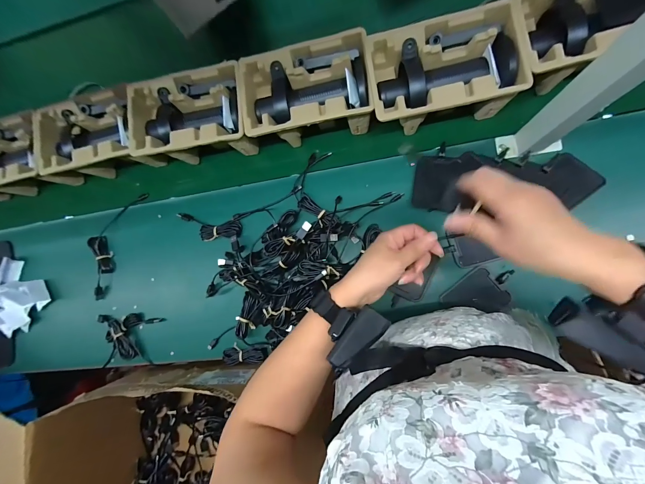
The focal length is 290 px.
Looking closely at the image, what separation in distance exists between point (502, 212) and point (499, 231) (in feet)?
0.06

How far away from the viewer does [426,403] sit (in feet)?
0.62

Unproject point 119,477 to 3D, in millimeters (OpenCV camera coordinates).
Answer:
(-417, 484, 591)

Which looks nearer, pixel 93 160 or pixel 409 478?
pixel 409 478

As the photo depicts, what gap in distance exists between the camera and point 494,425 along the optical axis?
0.17 m

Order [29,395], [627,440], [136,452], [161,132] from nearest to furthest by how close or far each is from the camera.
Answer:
[627,440] < [161,132] < [136,452] < [29,395]

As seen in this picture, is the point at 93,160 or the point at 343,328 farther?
the point at 93,160

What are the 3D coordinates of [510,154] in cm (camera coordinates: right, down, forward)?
(33.3, -15.4, 50.7)

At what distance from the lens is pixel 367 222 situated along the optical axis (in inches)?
21.47

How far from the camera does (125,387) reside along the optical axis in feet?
1.63

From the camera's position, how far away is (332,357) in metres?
0.29

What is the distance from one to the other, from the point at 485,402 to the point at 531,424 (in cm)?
2.4

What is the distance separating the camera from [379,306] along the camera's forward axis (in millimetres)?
520

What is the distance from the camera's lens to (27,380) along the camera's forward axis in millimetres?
833

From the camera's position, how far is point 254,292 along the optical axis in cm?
52.9

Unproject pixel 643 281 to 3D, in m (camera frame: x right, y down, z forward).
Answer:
(0.236, 0.029, 0.211)

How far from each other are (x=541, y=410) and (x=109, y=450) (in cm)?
74.0

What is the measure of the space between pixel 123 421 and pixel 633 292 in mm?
805

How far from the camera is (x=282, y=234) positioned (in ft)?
1.78

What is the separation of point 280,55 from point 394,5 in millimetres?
406

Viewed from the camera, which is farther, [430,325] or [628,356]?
[430,325]

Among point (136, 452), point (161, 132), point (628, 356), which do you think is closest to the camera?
point (628, 356)

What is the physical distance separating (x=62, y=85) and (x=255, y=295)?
1.34m
